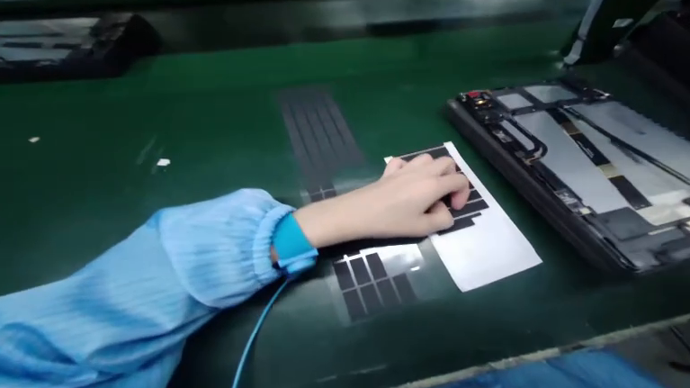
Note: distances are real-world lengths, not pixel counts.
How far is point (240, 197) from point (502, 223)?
0.204 m

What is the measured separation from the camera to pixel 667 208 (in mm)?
149

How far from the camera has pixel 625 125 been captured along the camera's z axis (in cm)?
19.8

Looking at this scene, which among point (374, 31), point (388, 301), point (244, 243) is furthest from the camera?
point (374, 31)

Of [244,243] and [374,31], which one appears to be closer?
[244,243]

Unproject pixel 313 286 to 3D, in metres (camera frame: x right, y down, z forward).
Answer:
(-0.020, 0.089, 0.229)

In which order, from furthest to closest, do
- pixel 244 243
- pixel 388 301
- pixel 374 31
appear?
pixel 374 31
pixel 388 301
pixel 244 243

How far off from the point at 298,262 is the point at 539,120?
0.253 metres

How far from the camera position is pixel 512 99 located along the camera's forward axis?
24.8 centimetres

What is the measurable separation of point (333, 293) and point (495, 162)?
0.625ft

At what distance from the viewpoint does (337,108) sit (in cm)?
31.4

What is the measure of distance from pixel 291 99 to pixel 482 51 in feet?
3.085

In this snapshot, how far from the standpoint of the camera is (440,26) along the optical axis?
848mm

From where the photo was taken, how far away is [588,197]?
0.165 m

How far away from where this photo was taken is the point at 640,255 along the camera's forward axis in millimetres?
136

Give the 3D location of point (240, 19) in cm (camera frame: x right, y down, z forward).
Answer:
(-33.2, -74.4, 89.5)

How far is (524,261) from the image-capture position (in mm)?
204

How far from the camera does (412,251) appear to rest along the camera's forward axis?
0.225 meters

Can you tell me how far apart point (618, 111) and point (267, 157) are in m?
0.345

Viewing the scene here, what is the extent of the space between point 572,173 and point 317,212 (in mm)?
190

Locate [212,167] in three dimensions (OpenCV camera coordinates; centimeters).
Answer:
(-12.2, -3.6, 29.6)
